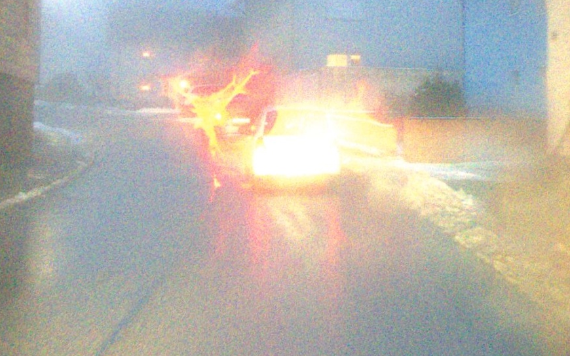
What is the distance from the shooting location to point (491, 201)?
15.9 metres

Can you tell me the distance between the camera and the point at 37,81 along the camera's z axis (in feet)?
85.7

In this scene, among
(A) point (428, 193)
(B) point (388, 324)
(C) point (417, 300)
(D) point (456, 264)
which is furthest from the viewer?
(A) point (428, 193)

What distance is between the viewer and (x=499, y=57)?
37.5 metres

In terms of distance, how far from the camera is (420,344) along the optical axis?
7.12 metres

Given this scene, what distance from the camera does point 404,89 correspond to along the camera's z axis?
4073 centimetres

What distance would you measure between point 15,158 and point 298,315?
16.7 m

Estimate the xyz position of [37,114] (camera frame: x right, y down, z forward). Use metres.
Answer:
(-6.16, -1.55, 27.10)

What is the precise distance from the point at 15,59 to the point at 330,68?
61.4 ft

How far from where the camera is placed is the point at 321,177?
17.9 metres

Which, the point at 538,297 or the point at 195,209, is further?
the point at 195,209

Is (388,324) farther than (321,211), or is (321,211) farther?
(321,211)

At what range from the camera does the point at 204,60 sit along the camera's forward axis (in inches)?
2278

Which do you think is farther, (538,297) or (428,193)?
(428,193)

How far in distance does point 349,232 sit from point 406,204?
2149mm

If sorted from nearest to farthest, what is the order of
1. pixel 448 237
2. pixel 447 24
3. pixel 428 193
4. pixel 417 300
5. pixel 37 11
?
pixel 417 300
pixel 448 237
pixel 428 193
pixel 37 11
pixel 447 24

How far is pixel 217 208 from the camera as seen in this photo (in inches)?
619

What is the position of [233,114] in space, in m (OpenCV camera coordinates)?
(-1.49, -1.80, 31.28)

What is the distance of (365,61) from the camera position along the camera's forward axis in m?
48.9

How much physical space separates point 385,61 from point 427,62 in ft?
6.78

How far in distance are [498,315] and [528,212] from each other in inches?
268

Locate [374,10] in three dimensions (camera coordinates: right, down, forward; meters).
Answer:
(4.16, -7.43, 48.81)

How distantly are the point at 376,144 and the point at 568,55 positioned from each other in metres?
14.8
